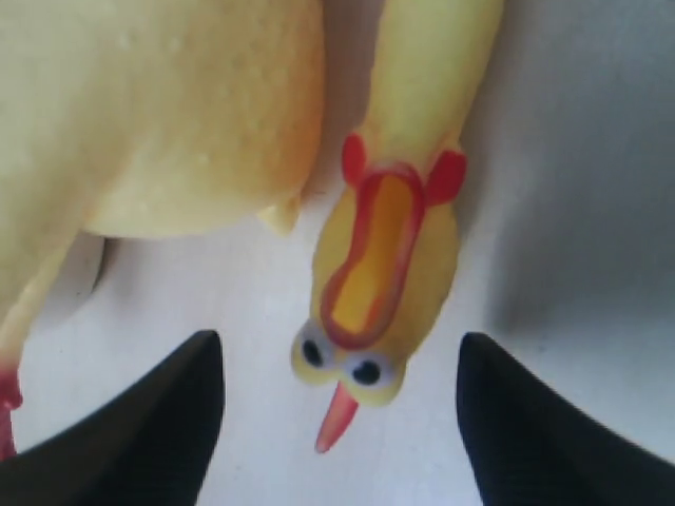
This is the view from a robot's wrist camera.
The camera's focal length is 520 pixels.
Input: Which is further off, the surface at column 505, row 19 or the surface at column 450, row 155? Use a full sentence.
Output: Of the surface at column 505, row 19 and the surface at column 450, row 155, the more remote from the camera is the surface at column 505, row 19.
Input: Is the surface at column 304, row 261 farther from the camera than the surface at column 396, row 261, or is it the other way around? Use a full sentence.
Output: Measured from the camera, the farther of the surface at column 304, row 261 and the surface at column 396, row 261 is the surface at column 304, row 261.
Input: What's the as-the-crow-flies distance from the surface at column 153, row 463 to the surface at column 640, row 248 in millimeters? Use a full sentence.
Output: The actual distance between the surface at column 153, row 463 and the surface at column 640, row 248 is close to 113 mm.
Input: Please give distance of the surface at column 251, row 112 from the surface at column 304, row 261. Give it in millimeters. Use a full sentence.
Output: In the real scene, the surface at column 251, row 112 and the surface at column 304, row 261 are separated by 67 mm, point to point.
